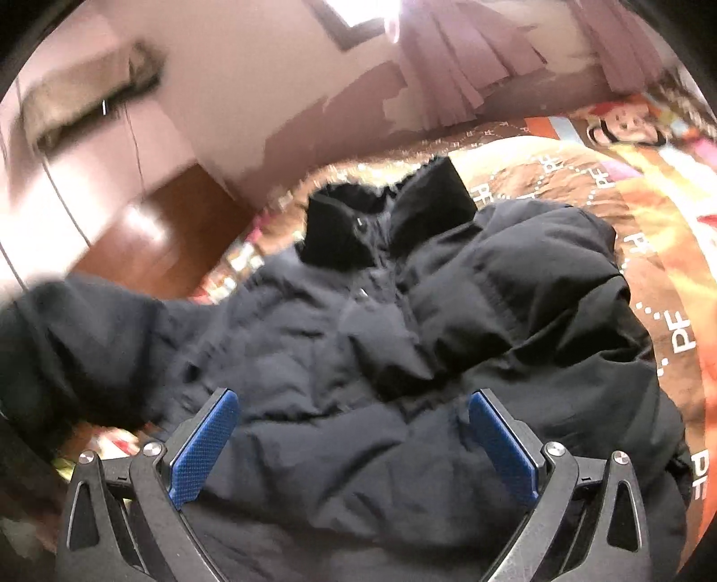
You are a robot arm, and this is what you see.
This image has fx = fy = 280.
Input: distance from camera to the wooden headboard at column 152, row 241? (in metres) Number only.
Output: 0.837
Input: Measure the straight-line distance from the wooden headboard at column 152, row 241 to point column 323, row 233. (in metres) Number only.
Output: 0.906
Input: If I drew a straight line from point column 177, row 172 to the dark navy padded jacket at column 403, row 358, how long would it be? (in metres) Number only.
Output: 1.330
